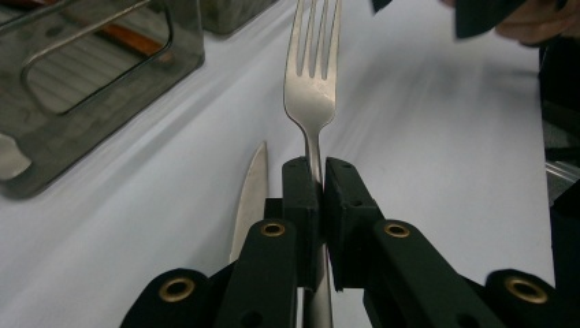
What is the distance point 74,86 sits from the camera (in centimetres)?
19.3

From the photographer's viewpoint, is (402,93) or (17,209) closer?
(17,209)

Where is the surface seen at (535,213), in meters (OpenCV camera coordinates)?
(0.157, 0.032, 0.188)

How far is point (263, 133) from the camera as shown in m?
0.195

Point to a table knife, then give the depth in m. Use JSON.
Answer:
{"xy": [249, 198], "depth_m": 0.158}

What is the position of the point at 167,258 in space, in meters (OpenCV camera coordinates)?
(-0.059, 0.045, 0.141)

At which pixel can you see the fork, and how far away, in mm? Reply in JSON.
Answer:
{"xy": [312, 96], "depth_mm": 124}

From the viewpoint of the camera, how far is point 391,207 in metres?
0.176

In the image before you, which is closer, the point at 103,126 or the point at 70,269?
the point at 70,269

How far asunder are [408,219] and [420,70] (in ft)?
0.503

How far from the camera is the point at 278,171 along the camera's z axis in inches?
7.06

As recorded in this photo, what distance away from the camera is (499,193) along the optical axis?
7.63 inches

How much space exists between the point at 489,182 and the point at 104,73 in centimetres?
27.2

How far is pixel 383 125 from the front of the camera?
8.48 inches

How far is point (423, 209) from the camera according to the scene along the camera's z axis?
17.8 cm

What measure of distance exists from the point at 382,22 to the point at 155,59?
0.230 meters

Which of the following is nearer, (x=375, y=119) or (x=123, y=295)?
(x=123, y=295)

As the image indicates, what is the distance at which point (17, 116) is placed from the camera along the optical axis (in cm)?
12.3

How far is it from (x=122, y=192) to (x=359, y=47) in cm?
22.5
